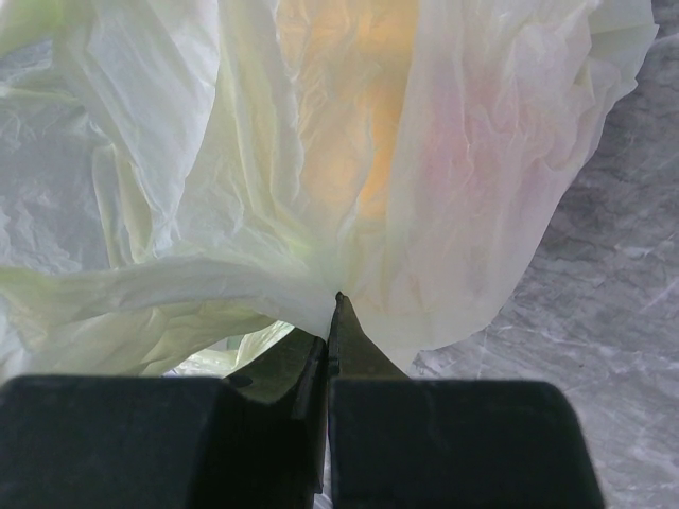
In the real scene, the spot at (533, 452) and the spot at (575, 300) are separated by 10 in, point to point.
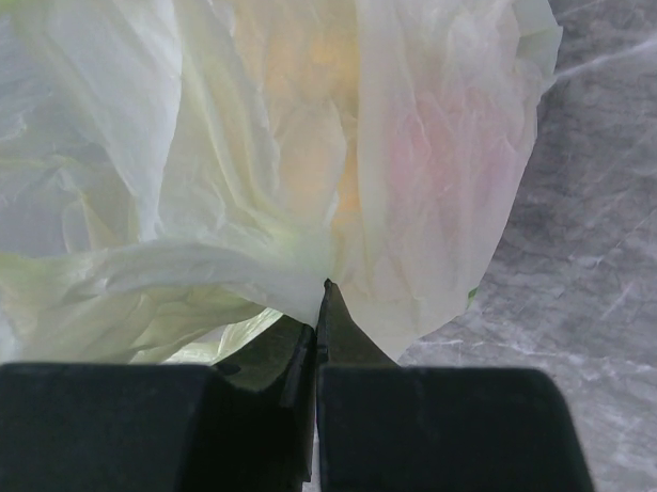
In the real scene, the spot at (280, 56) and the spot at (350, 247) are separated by 4 in, point to point.
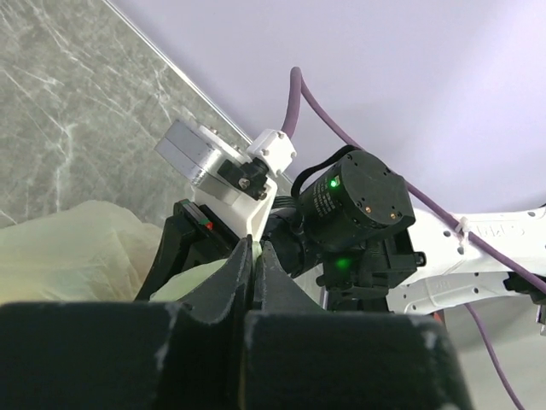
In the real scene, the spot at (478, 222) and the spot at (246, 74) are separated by 20 in, point to point.
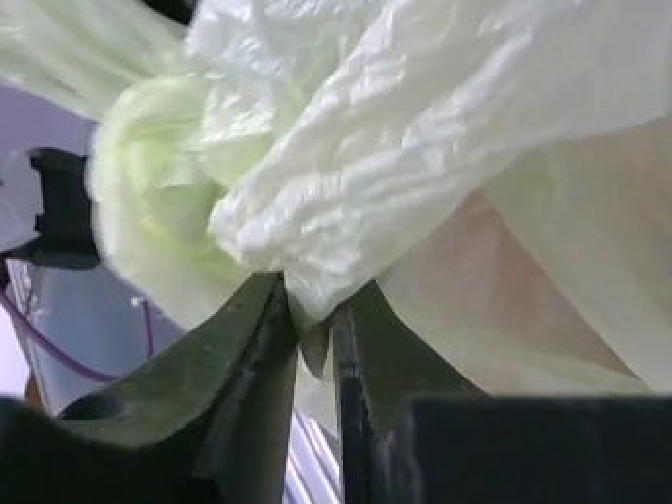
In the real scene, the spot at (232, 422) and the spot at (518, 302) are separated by 4 in, point to point.
